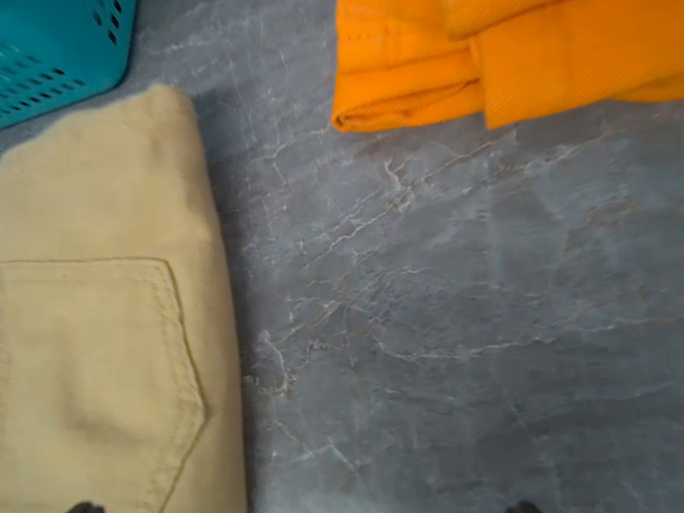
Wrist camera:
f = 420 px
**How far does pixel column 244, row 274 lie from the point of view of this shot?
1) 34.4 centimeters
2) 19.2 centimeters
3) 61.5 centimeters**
2)

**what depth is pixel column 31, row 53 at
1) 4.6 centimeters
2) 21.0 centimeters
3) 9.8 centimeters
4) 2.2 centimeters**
2)

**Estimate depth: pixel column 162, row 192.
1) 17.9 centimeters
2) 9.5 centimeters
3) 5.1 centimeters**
1)

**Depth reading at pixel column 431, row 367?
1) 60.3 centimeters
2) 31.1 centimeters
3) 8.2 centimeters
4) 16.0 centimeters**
4)

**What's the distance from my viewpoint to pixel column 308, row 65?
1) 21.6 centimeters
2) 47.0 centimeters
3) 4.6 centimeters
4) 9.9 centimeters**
1)

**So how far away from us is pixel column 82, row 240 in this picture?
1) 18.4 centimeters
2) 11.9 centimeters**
1)

